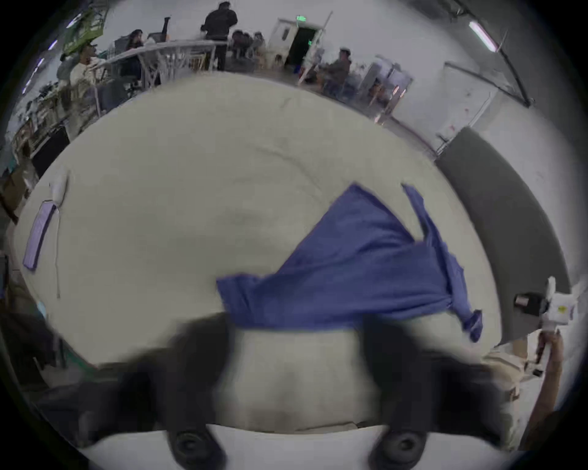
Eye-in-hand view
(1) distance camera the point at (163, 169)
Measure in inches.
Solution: 9.8 in
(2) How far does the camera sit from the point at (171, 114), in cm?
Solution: 34.3 cm
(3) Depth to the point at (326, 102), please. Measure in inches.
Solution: 32.1 in
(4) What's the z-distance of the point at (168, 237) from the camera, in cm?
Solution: 20.2 cm
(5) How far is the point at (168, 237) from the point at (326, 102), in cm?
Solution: 105.6 cm
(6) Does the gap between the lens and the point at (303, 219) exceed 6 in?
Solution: Yep
